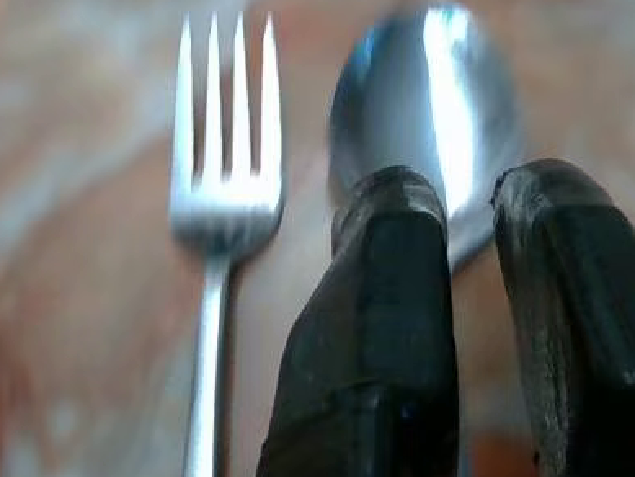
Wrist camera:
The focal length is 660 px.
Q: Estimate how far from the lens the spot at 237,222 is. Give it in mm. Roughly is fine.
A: Depth: 136 millimeters.
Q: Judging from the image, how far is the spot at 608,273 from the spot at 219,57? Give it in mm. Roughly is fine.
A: Approximately 126 millimeters.
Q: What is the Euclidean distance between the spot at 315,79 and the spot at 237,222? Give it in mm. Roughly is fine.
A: That's roughly 47 millimeters.
